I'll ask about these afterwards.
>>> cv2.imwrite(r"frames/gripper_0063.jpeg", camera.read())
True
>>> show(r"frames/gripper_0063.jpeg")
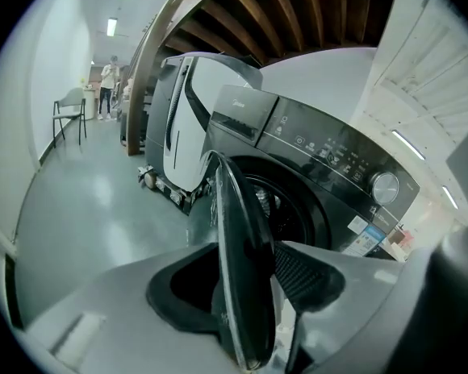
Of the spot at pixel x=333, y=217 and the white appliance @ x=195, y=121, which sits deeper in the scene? The white appliance @ x=195, y=121, by depth.
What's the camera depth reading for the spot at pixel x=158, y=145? Close to 72.0 centimeters.
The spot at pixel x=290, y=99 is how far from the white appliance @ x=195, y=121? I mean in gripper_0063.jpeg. Straight line: 50.1 centimeters.
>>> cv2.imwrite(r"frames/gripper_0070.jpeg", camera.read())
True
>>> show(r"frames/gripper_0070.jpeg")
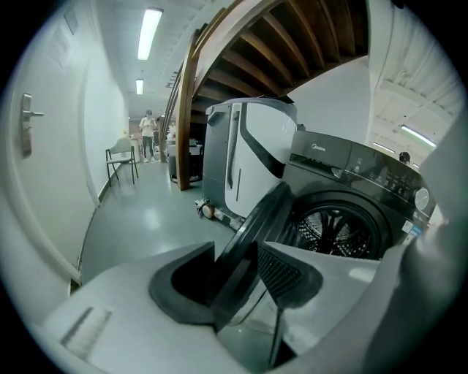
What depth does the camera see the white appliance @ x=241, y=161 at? 68.0 centimeters, roughly.
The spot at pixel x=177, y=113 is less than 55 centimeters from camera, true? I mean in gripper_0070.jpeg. No
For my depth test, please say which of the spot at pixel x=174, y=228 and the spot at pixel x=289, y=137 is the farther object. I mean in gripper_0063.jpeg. The spot at pixel x=174, y=228 sits farther back.
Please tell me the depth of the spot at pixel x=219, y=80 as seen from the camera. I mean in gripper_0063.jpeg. 46.4 centimeters, roughly.
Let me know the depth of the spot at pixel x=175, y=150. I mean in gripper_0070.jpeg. Estimated at 143.7 centimeters.
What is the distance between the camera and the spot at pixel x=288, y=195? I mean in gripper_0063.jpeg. 25.9 centimeters from the camera.
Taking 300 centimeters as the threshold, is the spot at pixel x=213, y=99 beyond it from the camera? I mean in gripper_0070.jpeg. No
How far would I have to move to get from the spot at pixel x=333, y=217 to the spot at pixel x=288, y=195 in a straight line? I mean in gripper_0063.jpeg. Around 11.0 centimeters.
